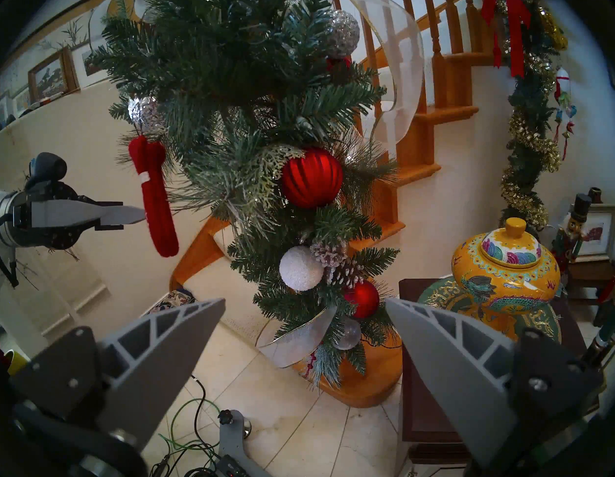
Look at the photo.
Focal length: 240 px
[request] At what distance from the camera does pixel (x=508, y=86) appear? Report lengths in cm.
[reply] Approximately 71.7 cm
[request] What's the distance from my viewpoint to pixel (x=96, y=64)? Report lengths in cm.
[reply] Approximately 21.2 cm
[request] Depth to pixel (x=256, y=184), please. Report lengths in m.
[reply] Approximately 0.235 m
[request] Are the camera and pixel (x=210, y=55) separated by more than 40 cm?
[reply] No
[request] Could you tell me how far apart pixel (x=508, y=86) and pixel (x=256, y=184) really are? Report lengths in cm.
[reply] Approximately 107.3 cm
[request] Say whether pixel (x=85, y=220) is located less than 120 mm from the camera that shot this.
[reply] No
